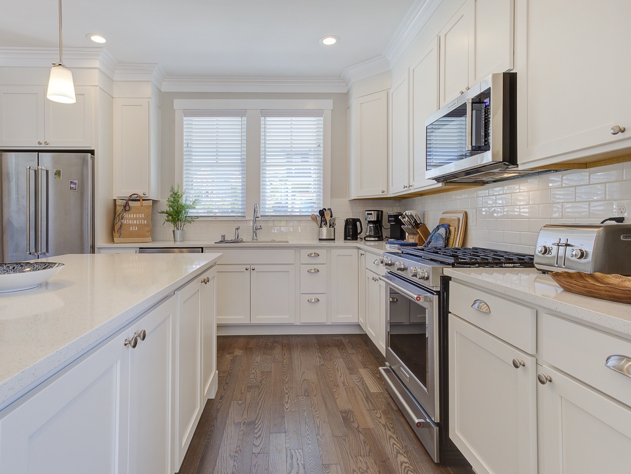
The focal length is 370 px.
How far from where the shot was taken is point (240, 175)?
4129mm

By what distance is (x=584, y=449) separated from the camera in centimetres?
91

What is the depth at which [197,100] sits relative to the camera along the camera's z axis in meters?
4.07

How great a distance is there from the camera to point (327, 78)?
13.1ft

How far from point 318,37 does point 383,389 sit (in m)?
2.82

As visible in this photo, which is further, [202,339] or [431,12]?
[431,12]

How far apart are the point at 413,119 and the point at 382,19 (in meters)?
0.82

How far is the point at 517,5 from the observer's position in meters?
1.61

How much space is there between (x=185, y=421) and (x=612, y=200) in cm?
196

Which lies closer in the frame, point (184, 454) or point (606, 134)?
point (606, 134)

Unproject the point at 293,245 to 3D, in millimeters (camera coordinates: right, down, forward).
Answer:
(-211, 85, 3515)

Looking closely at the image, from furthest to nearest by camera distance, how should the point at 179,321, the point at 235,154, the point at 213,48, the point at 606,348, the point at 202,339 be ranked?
1. the point at 235,154
2. the point at 213,48
3. the point at 202,339
4. the point at 179,321
5. the point at 606,348

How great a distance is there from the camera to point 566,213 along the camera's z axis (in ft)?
5.50

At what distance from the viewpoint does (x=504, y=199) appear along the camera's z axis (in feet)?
7.03

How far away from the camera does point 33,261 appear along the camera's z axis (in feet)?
4.30

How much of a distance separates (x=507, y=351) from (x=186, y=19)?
3.11 m

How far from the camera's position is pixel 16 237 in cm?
326

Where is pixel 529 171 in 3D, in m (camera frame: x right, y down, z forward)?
(1.06, -0.32, 1.81)

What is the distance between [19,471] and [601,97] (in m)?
1.71

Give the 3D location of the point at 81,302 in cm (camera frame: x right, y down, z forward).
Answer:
(-61, 17, 97)

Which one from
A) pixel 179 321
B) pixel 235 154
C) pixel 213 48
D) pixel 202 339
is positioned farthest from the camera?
pixel 235 154

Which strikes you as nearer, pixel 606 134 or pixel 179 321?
pixel 606 134

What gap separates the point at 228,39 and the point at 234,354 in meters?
2.68
